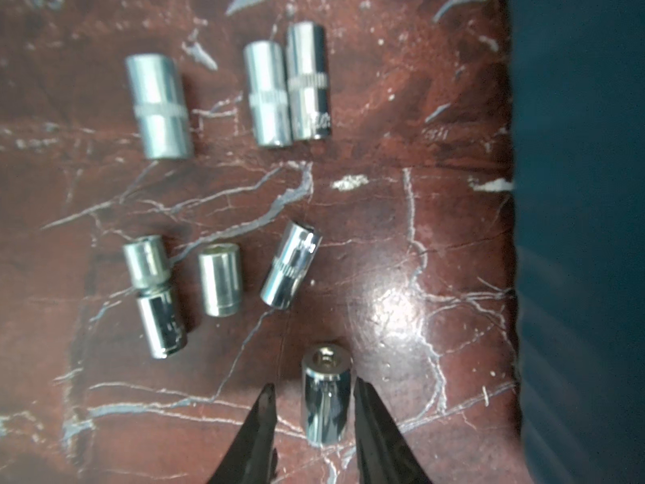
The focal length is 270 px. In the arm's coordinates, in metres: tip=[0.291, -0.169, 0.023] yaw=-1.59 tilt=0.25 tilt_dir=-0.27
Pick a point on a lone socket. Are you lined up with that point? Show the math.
Lone socket: at (327, 403)
Going straight down, the gripper lands at: (317, 394)
Error right in the image ≈ 0.003 m
Error up in the image ≈ 0.004 m
Image right, in the arm's axes = (cos(yaw), sin(yaw)) = (cos(-1.59), sin(-1.59)) = (-0.019, -1.000)
Image up, in the arm's axes = (-sin(yaw), cos(yaw)) = (1.000, -0.019)
Move = error right × image right + error up × image up = 0.003 × (-0.019, -1.000) + 0.004 × (1.000, -0.019) = (0.004, -0.003) m
Target = tip + move = (0.291, -0.169) + (0.004, -0.003) = (0.295, -0.172) m
Length of the move = √(0.004² + (-0.003)²) = 0.005 m
Lined up (within 0.02 m)? 0.005 < 0.02, so yes
